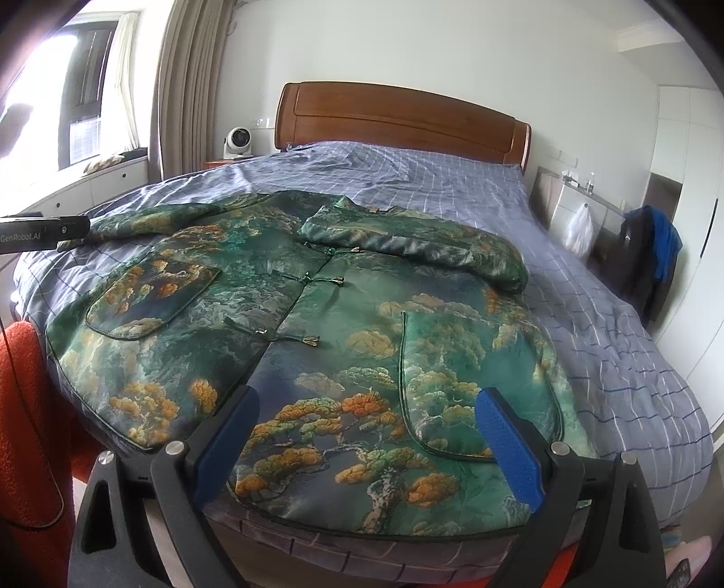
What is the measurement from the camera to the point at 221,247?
0.343m

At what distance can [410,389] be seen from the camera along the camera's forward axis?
193 mm

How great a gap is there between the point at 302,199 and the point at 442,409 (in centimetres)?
51.1

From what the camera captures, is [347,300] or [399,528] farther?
[347,300]

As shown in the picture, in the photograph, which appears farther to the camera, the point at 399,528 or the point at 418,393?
the point at 418,393

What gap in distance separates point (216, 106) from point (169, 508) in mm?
2917

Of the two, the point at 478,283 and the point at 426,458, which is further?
the point at 478,283

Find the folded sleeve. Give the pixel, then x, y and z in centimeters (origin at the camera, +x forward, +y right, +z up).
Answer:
(421, 244), at (36.7, 7.6, 9.1)

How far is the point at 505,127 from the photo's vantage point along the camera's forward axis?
1.522 m

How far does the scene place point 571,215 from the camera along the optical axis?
1439 mm

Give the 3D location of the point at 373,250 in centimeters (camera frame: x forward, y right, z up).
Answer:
(38.1, 1.2, 8.4)

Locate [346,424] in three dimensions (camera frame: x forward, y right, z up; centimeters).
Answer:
(16.0, -1.1, -6.9)

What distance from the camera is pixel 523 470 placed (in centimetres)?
6.4

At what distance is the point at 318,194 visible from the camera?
1.922ft

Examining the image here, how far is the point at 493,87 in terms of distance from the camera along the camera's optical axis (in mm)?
1435

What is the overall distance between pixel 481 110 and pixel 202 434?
2243 mm

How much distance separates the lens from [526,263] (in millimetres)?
541

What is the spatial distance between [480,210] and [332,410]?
102.1 cm
